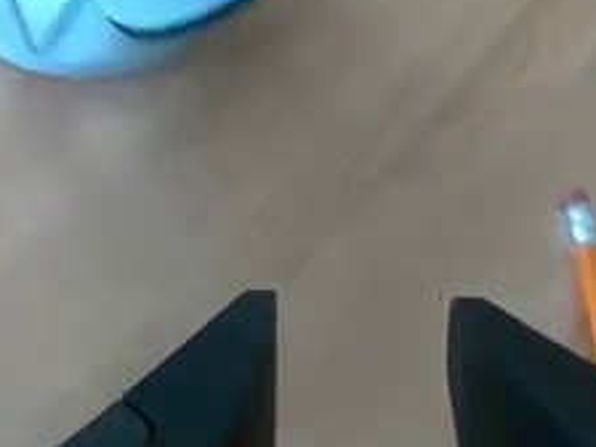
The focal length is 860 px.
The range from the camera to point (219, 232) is 10.6 inches.
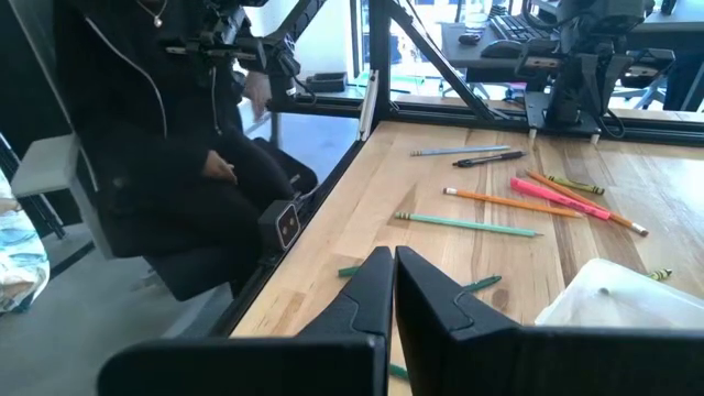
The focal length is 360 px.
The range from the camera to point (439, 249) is 17.3 inches.
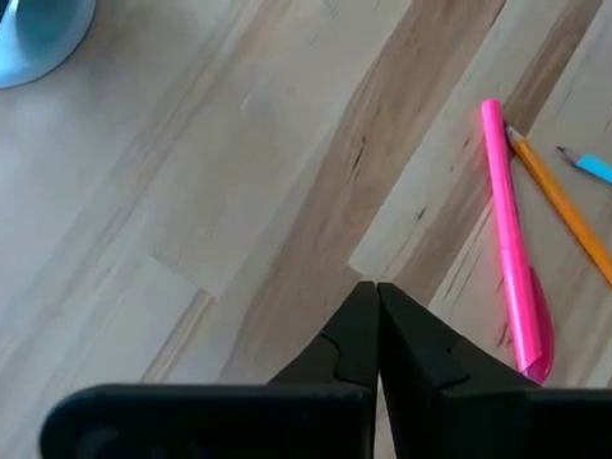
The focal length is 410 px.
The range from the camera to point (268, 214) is 8.4 inches.
